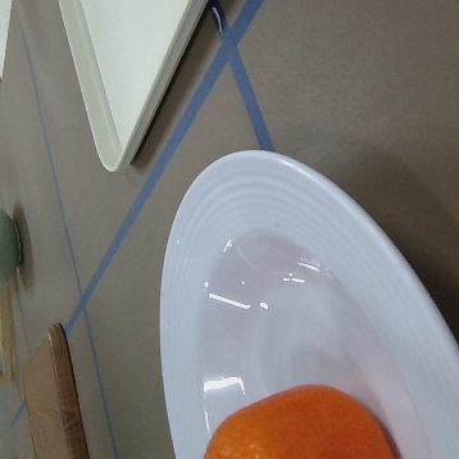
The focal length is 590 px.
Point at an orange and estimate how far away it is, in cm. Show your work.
Pixel: (305, 440)
Endpoints: (212, 438), (387, 438)
Apparent size = 387 - 212 = 175 px
True size ~ 5.7 cm
Distance = focal length * true size / apparent size = 590 * 5.7 / 175 = 19.2 cm
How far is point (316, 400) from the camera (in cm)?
20.2
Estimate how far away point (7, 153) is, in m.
0.882
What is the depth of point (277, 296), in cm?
24.2
